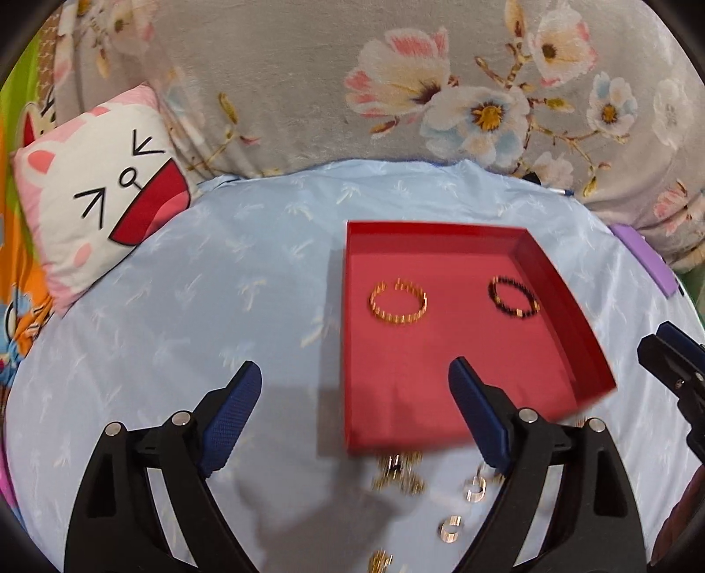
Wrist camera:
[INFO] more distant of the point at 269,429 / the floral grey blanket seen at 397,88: The floral grey blanket seen at 397,88
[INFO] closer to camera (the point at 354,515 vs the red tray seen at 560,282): The point at 354,515
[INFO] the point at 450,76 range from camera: 33.2 cm
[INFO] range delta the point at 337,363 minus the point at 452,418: 4.0 cm
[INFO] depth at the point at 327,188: 43.2 cm
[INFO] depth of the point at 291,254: 33.6 cm
